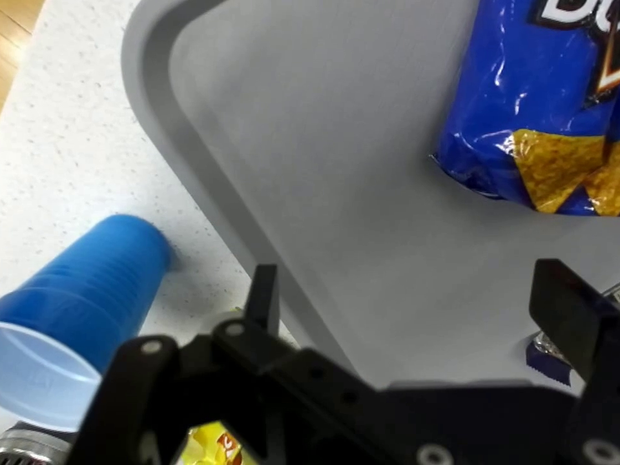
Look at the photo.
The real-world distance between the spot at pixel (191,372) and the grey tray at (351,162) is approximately 19cm.
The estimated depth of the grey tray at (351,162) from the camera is 27cm.
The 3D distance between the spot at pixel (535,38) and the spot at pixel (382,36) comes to 8cm.
